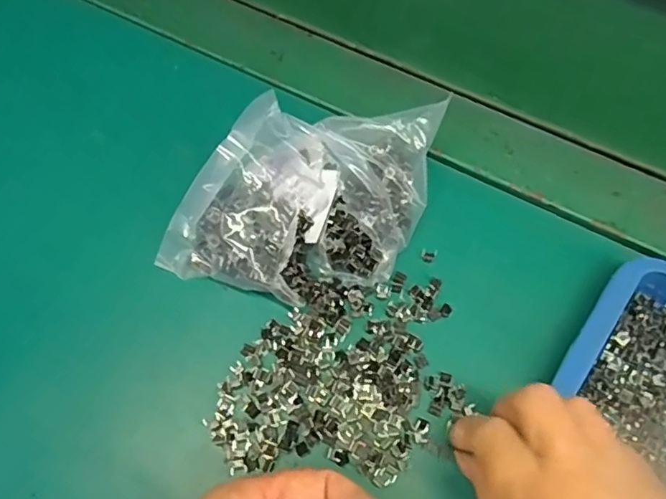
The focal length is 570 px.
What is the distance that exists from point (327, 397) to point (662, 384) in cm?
17.7

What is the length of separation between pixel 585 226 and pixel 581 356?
0.288 feet

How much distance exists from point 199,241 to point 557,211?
0.700 feet

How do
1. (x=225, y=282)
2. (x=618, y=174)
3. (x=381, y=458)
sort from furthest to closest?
(x=618, y=174) → (x=225, y=282) → (x=381, y=458)

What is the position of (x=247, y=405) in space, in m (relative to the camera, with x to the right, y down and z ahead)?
(-0.045, 0.082, 0.299)

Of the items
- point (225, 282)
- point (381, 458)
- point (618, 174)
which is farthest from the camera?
point (618, 174)

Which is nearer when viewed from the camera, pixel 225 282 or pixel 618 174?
pixel 225 282

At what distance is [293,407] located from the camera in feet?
0.98

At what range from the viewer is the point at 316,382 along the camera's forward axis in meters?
0.30

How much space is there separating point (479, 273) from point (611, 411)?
9.8 centimetres

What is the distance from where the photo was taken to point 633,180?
1.161 ft

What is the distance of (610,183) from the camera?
0.35 m

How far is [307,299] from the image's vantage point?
1.048ft

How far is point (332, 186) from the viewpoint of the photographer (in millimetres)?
325

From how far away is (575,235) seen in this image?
1.119ft

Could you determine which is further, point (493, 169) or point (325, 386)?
point (493, 169)

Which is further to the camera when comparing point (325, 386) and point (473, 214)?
point (473, 214)

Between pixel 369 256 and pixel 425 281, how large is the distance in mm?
37

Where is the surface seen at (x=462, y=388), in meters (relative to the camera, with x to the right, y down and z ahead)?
(0.069, 0.074, 0.306)

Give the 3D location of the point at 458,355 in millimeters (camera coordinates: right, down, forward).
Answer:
(69, 58, 315)

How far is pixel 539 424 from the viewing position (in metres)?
0.24

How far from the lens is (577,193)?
1.161 ft

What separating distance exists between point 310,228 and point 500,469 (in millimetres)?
159
